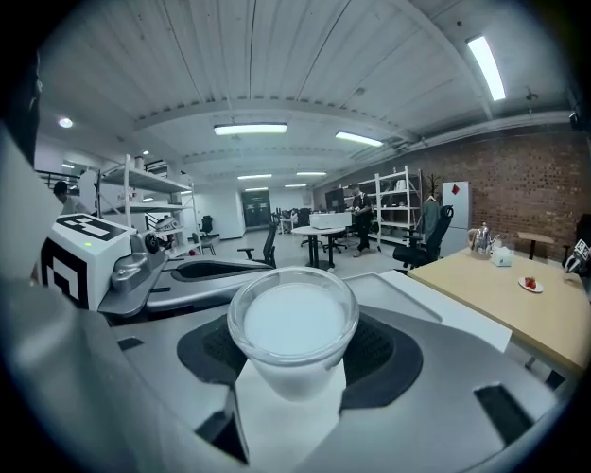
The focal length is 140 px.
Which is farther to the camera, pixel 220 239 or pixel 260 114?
pixel 220 239

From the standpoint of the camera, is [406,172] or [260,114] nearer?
[260,114]

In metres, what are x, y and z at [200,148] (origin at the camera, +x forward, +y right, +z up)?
(2.794, -2.318, 2.125)

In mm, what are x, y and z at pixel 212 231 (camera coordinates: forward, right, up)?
(6279, -3967, 238)

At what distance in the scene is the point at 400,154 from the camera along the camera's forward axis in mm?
2993

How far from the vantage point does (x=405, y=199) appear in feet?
10.238

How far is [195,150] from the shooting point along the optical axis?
2814 millimetres

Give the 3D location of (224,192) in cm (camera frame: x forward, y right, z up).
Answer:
(606.6, -328.0, 202.2)

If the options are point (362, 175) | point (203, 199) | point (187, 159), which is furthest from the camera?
point (203, 199)

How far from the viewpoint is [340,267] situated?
100.46 inches

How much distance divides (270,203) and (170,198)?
412.7 centimetres

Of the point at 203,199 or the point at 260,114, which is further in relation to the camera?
the point at 203,199

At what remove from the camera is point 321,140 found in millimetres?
3187

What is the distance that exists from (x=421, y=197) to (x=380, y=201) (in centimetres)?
107.3

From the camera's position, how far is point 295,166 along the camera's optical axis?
5.101m

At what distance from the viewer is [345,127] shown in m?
2.508

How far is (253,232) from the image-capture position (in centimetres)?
738.9

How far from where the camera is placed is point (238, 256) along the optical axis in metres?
3.806

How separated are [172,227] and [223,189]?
4.491 m

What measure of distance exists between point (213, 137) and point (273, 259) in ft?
9.497

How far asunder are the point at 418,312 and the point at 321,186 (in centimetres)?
633.6

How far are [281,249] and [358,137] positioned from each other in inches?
132.60

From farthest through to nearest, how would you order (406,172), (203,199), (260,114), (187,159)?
(203,199), (187,159), (406,172), (260,114)
